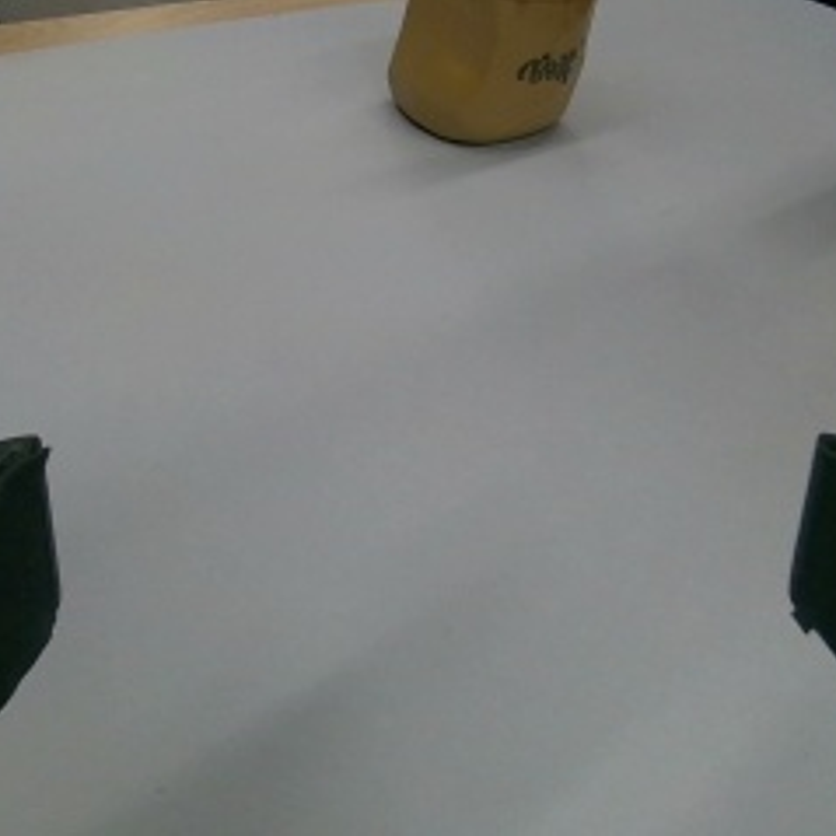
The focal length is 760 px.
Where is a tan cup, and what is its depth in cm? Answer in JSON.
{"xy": [487, 50], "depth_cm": 30.1}
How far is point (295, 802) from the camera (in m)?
0.136
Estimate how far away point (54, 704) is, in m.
0.144
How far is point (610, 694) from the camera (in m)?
0.157
